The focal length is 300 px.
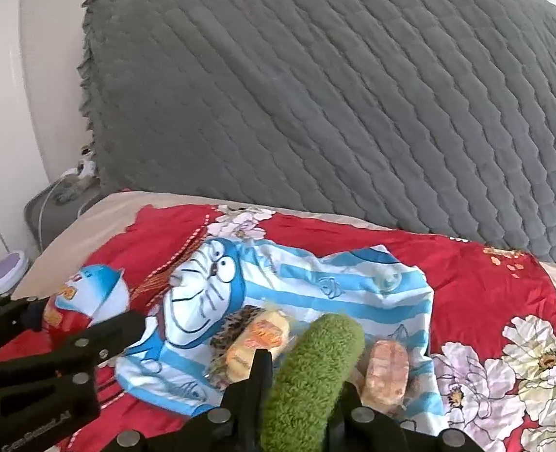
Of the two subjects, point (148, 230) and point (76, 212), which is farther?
point (76, 212)

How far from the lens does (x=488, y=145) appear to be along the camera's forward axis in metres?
0.437

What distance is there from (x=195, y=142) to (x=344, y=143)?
1.025 ft

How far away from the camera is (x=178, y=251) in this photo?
464mm

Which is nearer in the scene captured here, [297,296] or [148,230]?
[297,296]

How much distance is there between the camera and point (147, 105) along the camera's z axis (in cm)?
61.0

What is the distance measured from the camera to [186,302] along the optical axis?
0.346 m

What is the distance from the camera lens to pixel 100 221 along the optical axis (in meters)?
0.597

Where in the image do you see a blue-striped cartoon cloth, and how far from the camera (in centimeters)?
(295, 291), 38.3 centimeters

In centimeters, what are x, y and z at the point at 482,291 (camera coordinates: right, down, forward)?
(28.7, 8.0, 34.1)

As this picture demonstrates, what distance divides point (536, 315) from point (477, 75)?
0.411 m

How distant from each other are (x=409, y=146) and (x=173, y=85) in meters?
0.494

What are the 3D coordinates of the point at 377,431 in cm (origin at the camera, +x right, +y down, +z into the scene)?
(2.5, 5.0, 5.8)

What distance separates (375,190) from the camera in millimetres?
541

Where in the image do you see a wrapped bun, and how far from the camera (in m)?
(387, 369), 0.228 m

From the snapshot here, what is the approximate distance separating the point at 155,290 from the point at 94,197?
536 mm

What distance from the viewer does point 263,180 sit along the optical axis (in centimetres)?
61.1

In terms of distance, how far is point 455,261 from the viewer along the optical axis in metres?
0.399

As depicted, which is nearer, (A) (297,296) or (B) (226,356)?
(B) (226,356)

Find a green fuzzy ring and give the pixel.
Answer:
(310, 398)
